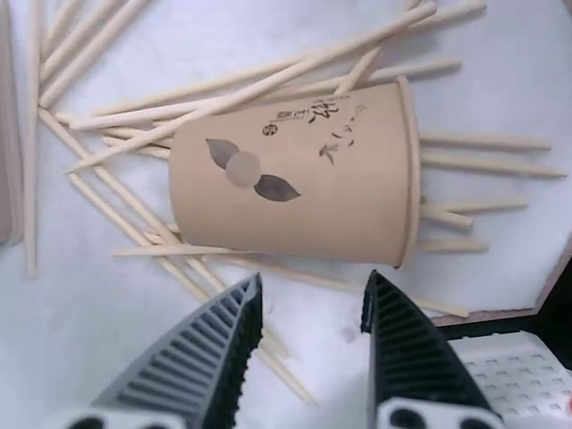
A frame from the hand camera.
How far off is the scattered chopsticks seen at (268,85) from the paper cup seen at (295,192)? In centimetres, please. 8.8 cm
closer to camera: the spot at pixel (260,56) or the paper cup seen at (295,192)? the paper cup seen at (295,192)
How much distance separates the camera from the scattered chopsticks seen at (268,85)? In centimetres, please. 20.2 cm
Find the distance between the spot at pixel (486,90) and the camera. In centimetres, please. 19.0 cm
If I'm looking through this camera, how far away is the spot at pixel (137,317)? In centimetres, please. 25.1 cm
Depth check: is the spot at pixel (386,180) in front of the spot at pixel (461,192) from the camera's point of view? Answer yes or no. yes
is the camera less than 10 cm away from the spot at pixel (475,179)
Answer yes or no. no
